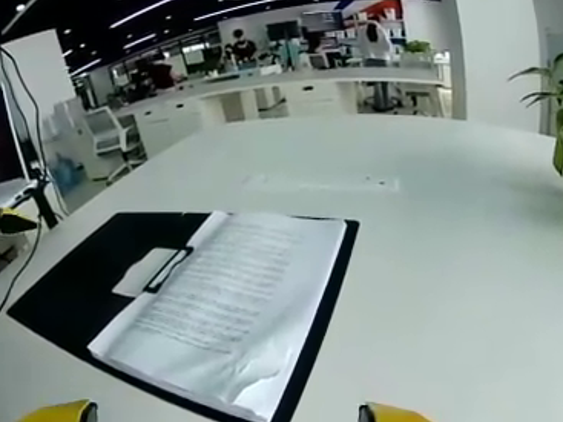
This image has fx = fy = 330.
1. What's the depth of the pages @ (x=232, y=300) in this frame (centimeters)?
Seen from the camera, the pages @ (x=232, y=300) lies at a depth of 32.7 centimeters.
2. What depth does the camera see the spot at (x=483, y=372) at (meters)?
In this image, the depth of the spot at (x=483, y=372) is roughly 0.218 meters.
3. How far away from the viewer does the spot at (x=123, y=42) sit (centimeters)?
The spot at (x=123, y=42) lies at roughly 475.2 centimeters from the camera.
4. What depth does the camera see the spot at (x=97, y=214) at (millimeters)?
From where the picture was taken, the spot at (x=97, y=214) is about 648 millimeters away.
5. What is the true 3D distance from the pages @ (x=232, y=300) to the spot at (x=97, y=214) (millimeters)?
From the pages @ (x=232, y=300) to the spot at (x=97, y=214) it is 492 millimeters.
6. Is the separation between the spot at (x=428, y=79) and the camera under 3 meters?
Yes.
